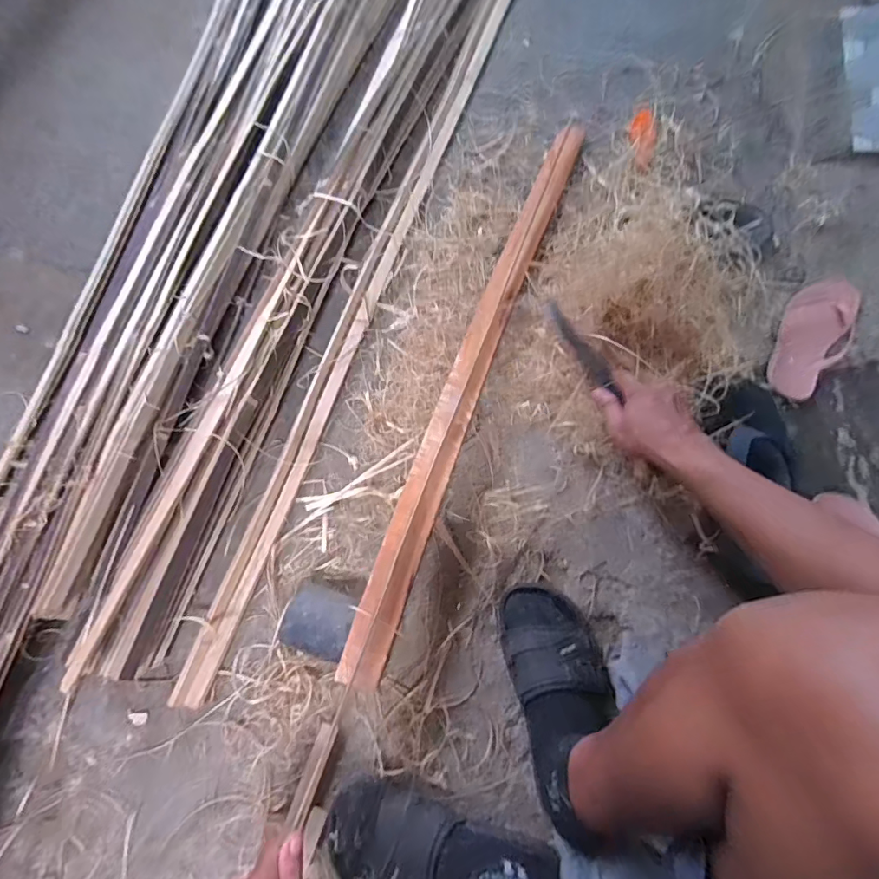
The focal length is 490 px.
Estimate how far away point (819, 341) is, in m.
0.732
